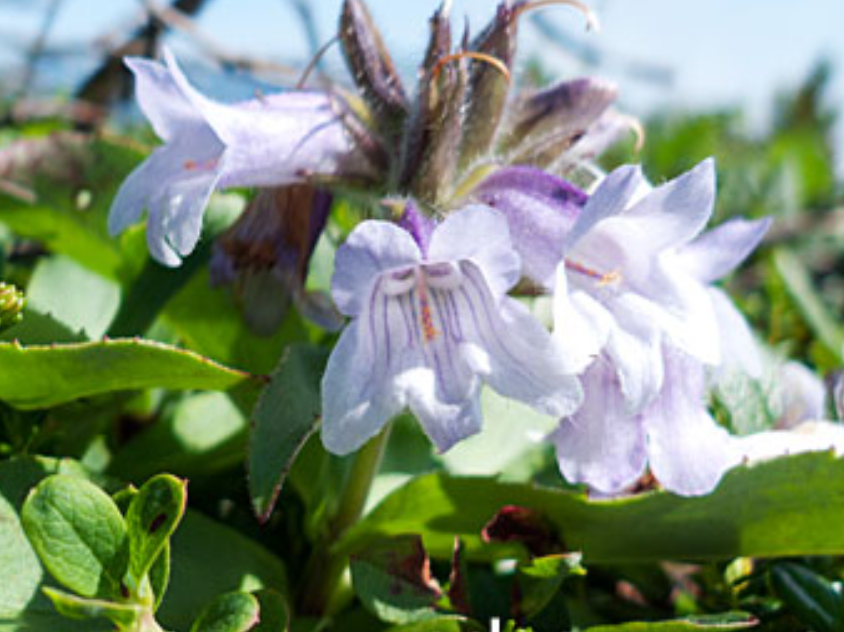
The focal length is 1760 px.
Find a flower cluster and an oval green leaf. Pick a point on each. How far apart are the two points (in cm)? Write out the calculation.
Flower cluster: at (470, 251), depth ≈ 23.4 cm
Oval green leaf: at (93, 370), depth ≈ 25.0 cm
Difference across the image ≈ 5.4 cm
Depth difference = 25.0 − 23.4 = 1.6 cm
Distance = √(difference across the image² + depth difference²) = √(5.4² + 1.6²) = 5.6 cm
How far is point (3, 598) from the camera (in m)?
0.23
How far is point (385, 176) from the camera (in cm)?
27.4
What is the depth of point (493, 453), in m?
0.29
